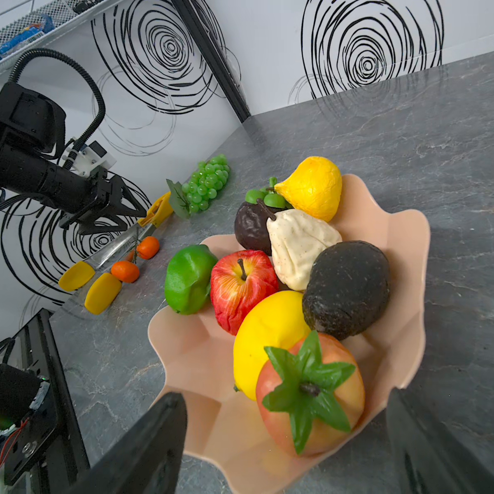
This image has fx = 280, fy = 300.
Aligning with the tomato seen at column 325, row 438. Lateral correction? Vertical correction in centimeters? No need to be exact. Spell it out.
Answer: Right two centimetres and down five centimetres.
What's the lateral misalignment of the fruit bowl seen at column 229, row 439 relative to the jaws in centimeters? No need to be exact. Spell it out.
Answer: Left four centimetres.
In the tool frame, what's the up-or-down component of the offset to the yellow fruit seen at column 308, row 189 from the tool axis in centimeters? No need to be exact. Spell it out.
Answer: Up two centimetres.
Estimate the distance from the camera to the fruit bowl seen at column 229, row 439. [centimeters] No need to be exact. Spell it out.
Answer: Eighteen centimetres.
